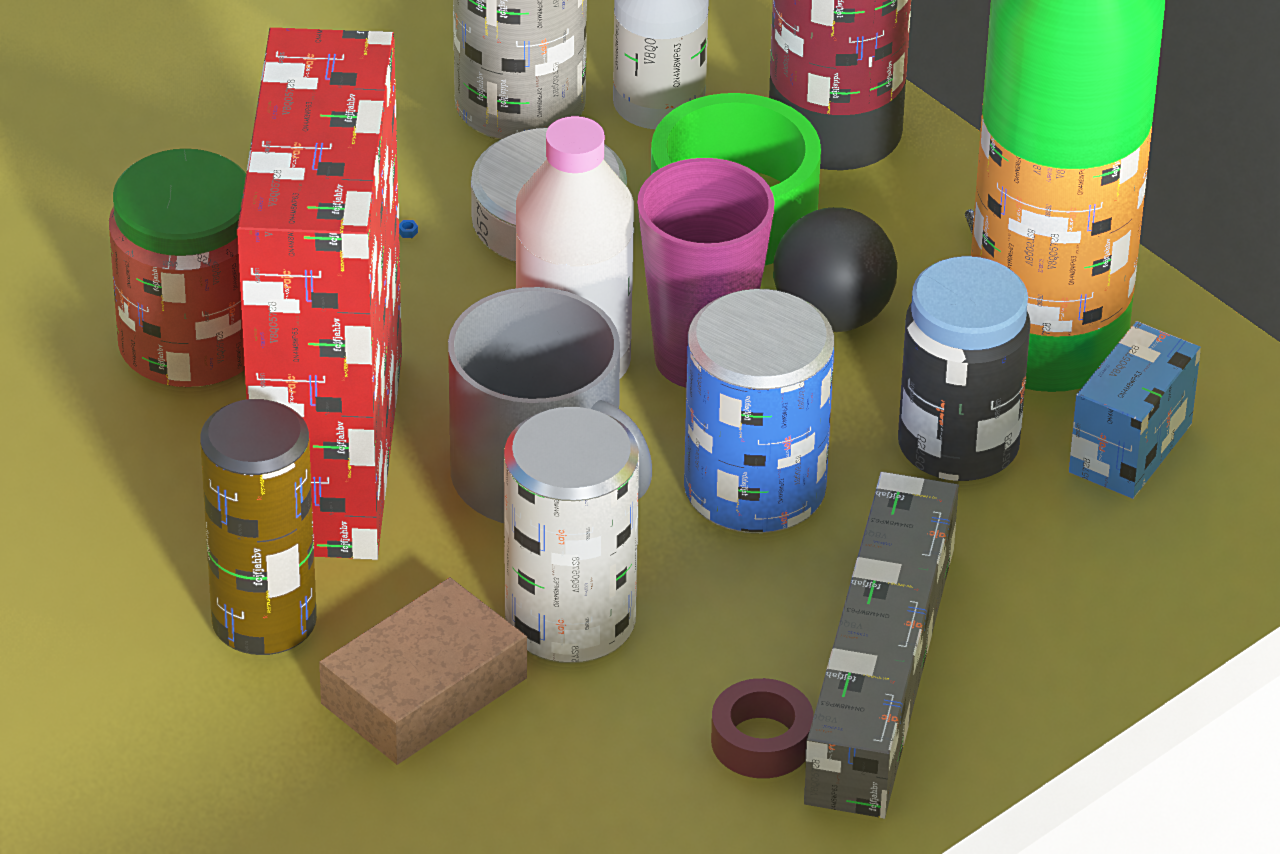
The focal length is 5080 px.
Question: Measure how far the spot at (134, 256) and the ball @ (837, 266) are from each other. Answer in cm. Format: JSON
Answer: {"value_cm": 37}

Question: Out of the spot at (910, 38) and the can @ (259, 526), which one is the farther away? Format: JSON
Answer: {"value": "spot at (910, 38)"}

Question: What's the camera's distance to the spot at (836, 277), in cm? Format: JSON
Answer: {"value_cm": 269}

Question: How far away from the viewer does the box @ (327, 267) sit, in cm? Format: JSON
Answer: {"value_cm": 246}

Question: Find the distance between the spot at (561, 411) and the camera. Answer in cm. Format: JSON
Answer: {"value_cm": 251}

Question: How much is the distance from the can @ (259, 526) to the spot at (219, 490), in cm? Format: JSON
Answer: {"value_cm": 3}

